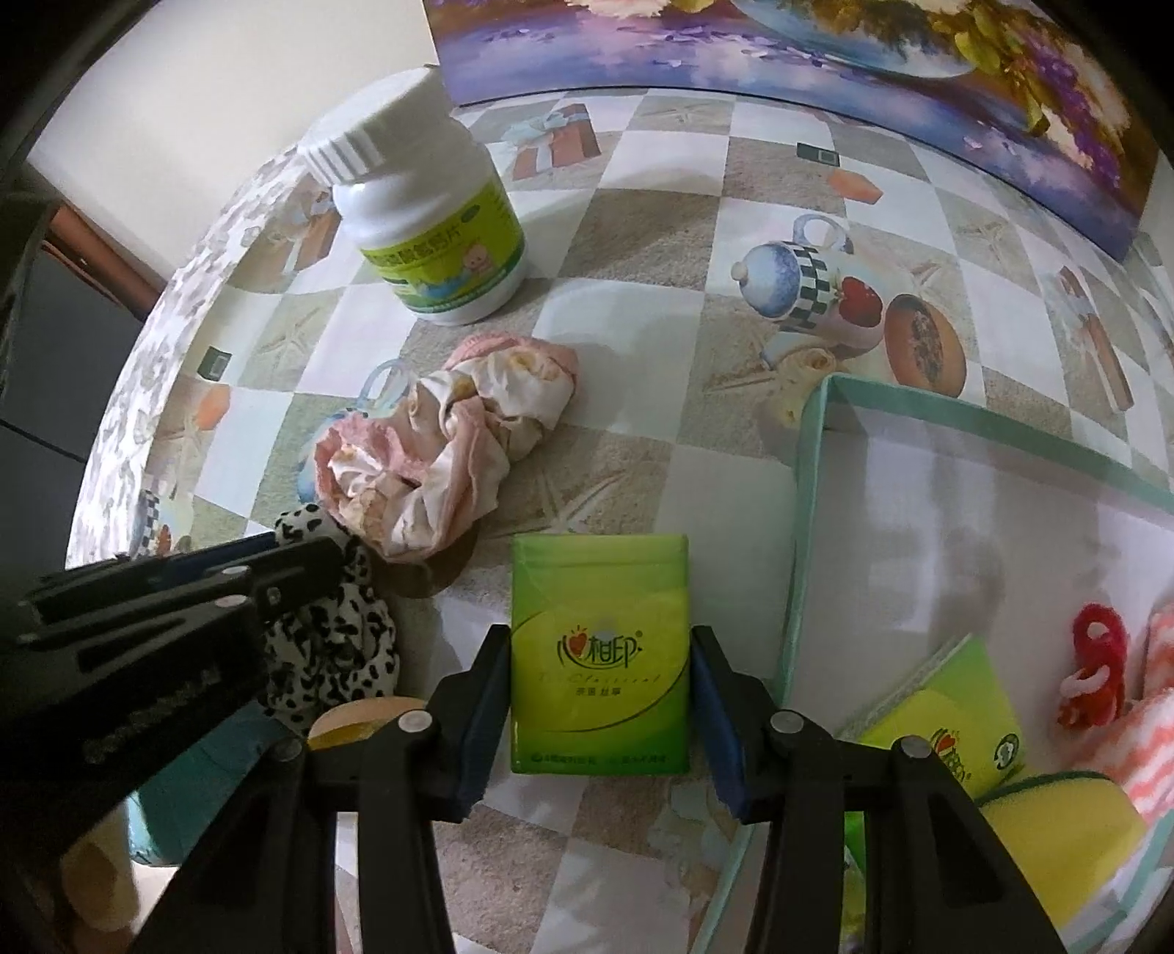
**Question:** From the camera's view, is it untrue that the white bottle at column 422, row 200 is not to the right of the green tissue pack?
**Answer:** no

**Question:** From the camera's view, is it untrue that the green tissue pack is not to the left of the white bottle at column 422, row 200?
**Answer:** no

